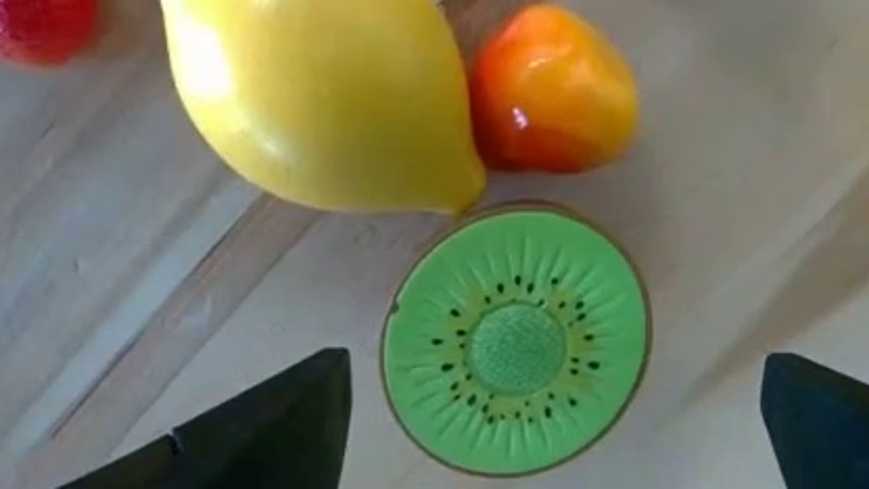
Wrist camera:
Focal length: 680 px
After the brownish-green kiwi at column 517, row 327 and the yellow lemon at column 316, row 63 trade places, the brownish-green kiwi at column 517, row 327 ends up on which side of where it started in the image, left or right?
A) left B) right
A
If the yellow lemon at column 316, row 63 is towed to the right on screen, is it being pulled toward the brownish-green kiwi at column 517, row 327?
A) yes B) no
A
